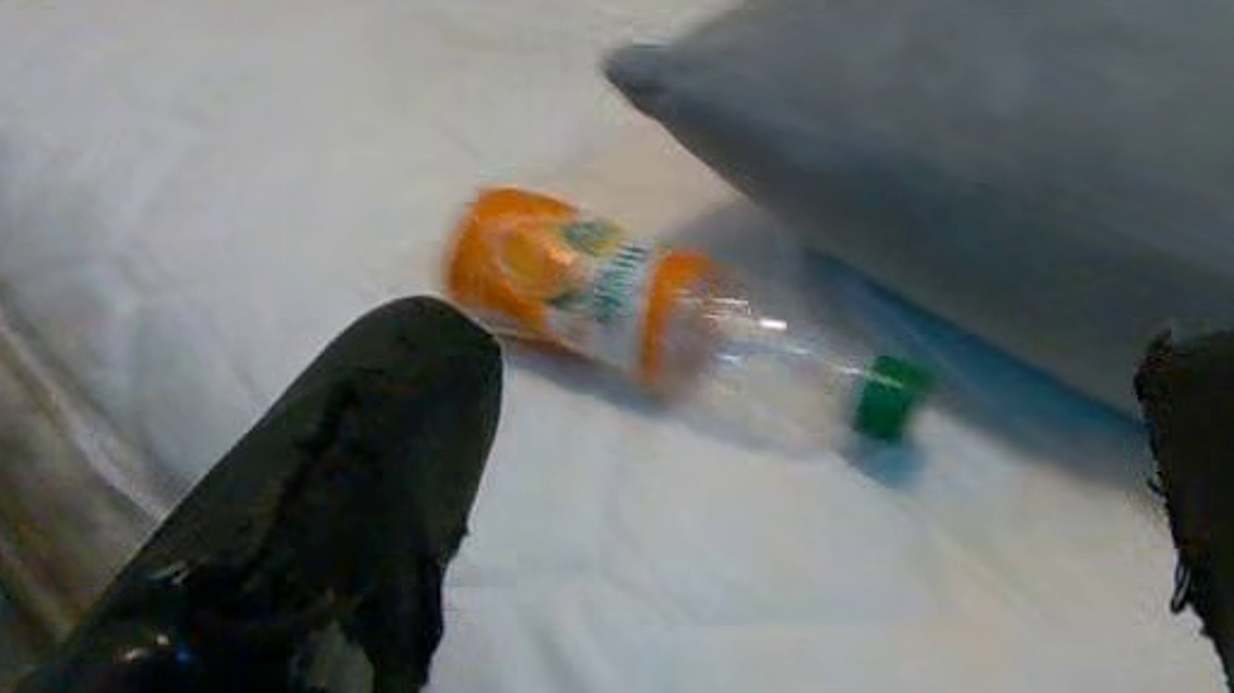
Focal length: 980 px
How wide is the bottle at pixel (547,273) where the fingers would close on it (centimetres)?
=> 5.3 cm.
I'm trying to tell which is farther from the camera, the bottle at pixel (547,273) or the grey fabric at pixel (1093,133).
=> The bottle.
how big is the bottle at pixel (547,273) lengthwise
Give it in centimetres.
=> 17.9 cm.
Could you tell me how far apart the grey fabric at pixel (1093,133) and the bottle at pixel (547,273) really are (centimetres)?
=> 18.9 cm.
